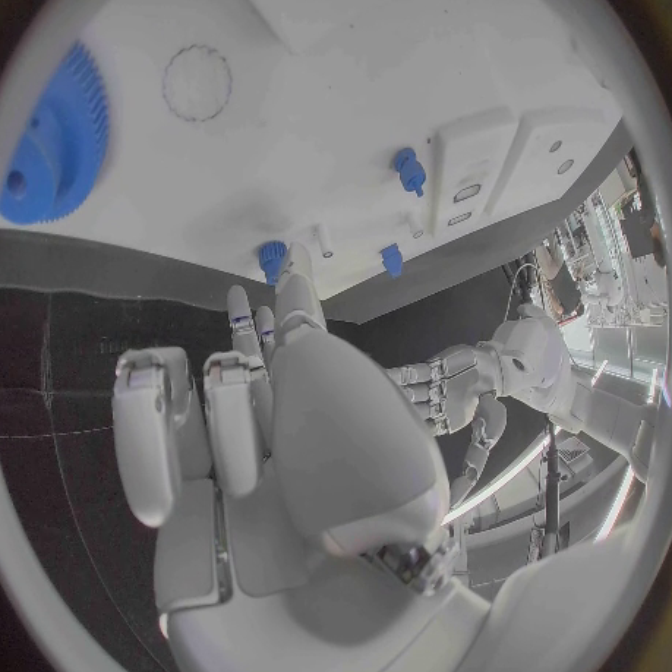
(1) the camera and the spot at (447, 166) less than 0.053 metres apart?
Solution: no
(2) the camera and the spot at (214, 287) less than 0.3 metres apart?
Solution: yes
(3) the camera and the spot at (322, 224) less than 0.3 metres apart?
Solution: yes
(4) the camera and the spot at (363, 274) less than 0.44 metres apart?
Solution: yes
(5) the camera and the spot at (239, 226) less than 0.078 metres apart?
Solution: no
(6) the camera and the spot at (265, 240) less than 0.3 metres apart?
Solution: yes
